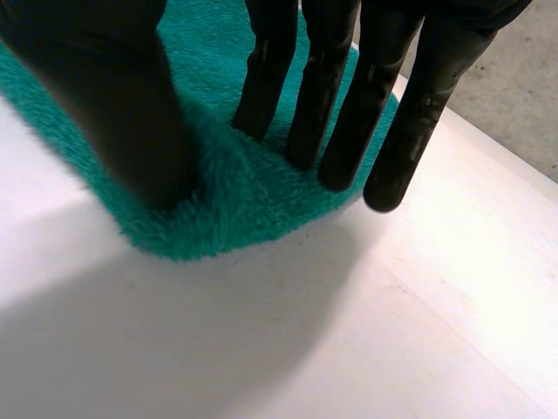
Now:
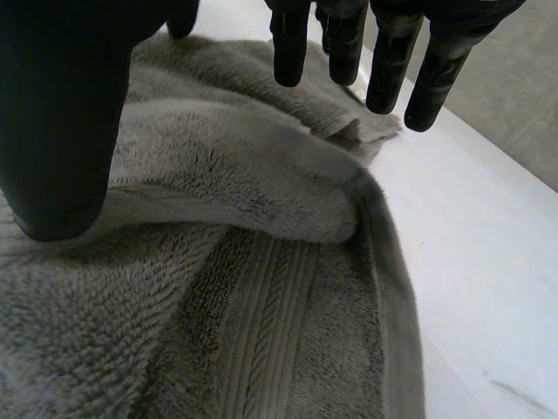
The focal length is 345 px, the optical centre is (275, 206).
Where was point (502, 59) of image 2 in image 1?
out of view
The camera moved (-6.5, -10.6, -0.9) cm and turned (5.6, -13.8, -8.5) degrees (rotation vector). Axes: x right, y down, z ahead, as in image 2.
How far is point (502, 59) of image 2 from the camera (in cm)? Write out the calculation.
In image 1: out of view, so can't triangulate
Depth by eye ≈ 62.3 cm
